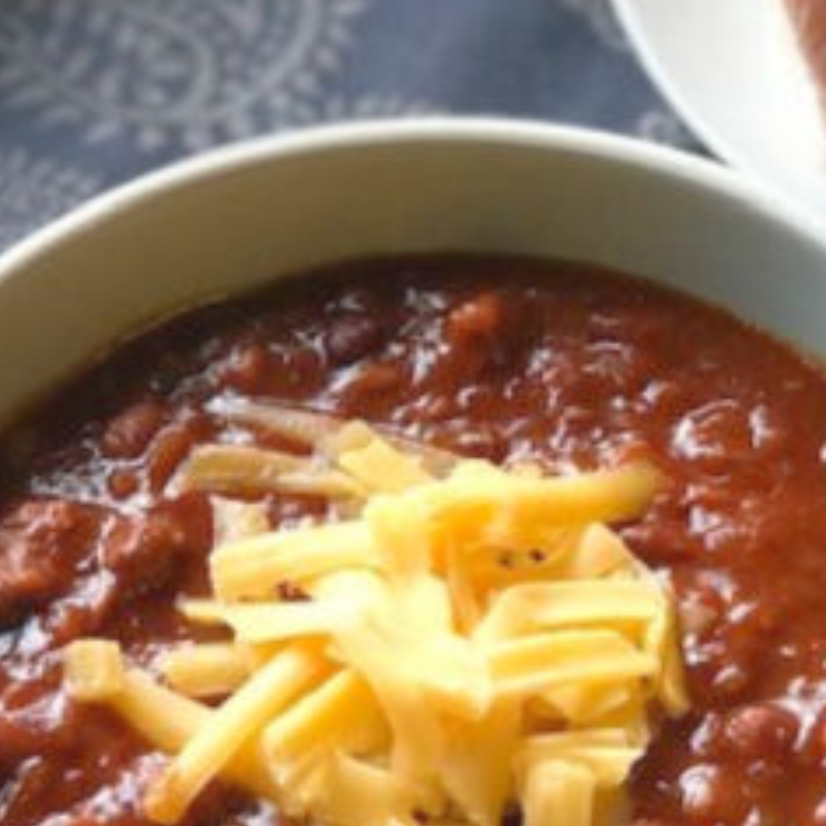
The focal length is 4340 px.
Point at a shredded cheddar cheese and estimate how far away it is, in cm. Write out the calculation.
Location: (411, 656)
Endpoints: (75, 642), (684, 705)
Size in pixels = √((684 − 75)² + (705 − 642)²) = 612 px
True size ≈ 6.7 cm
Depth = focal length × true size ÷ size in pixels = 4340 × 6.7 ÷ 612 = 47.5 cm
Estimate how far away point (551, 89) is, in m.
0.623
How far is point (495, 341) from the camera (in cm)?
52.2
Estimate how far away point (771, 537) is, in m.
0.496
